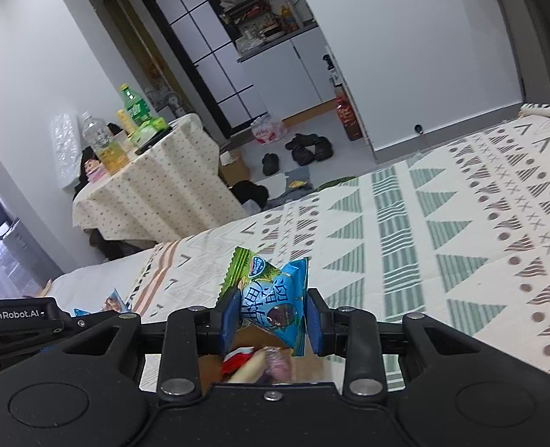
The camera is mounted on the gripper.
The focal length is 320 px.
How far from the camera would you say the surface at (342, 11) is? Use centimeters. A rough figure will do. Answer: 118 centimeters, roughly.
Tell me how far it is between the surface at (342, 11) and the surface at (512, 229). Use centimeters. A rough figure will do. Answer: It's about 126 centimeters.
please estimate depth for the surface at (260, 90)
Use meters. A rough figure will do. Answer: Somewhere near 2.63 meters.
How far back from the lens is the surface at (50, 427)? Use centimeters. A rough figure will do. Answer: Close to 4 centimeters.
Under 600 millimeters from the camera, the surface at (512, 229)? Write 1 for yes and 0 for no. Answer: 1
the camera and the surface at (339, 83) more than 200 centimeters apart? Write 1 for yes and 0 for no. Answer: 0
